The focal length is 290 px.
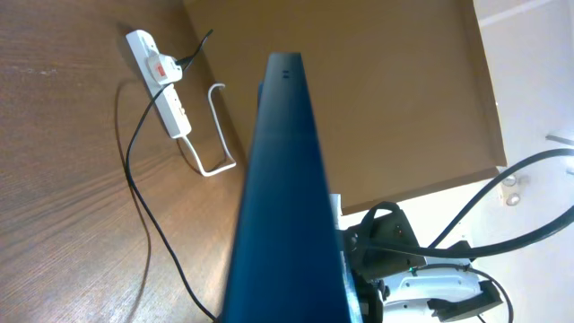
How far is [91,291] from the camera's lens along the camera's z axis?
304 mm

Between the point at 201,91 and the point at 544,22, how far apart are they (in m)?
2.963

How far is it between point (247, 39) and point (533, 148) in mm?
2971

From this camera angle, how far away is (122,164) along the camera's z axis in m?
0.411

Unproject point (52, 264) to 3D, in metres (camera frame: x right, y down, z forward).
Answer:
(-0.225, 0.098, 0.276)

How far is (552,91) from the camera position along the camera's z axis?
2.519 meters

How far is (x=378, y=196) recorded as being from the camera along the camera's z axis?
1004 mm

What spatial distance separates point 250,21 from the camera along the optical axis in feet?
2.988

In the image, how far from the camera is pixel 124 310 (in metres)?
0.335

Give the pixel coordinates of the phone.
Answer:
(282, 206)

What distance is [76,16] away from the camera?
1.366 ft

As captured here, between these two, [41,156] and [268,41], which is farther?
[268,41]

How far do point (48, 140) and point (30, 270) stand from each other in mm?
136

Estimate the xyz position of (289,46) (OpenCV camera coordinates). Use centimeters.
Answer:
(0.5, -36.5, 91.5)

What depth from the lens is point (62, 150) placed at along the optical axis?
0.324m

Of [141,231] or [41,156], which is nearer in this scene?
[41,156]

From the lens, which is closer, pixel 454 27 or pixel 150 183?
pixel 150 183

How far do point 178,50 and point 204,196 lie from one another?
391mm
